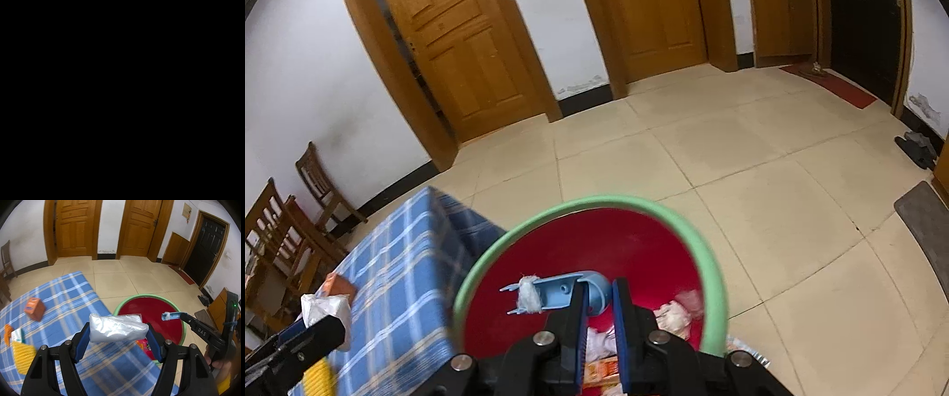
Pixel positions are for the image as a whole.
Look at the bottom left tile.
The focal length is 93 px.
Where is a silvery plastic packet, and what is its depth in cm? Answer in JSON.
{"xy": [116, 328], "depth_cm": 10.5}
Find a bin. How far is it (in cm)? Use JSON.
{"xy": [183, 325], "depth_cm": 24.8}
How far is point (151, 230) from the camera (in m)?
1.565
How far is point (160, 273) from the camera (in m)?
1.628
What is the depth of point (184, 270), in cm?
213.1
